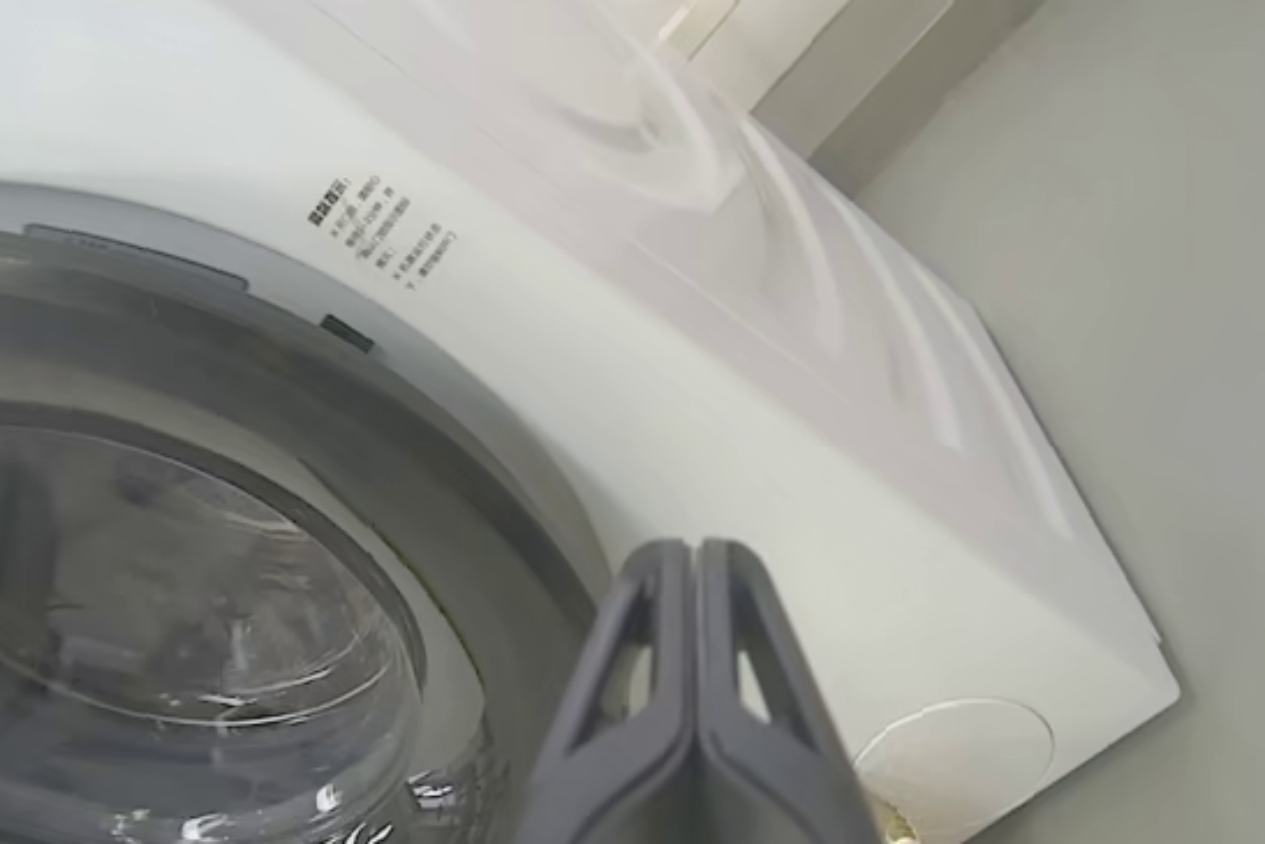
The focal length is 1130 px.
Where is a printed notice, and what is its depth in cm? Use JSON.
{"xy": [401, 243], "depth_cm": 40.2}
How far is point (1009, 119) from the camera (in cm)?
99.5
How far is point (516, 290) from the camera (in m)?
0.415
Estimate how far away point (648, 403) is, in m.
0.443
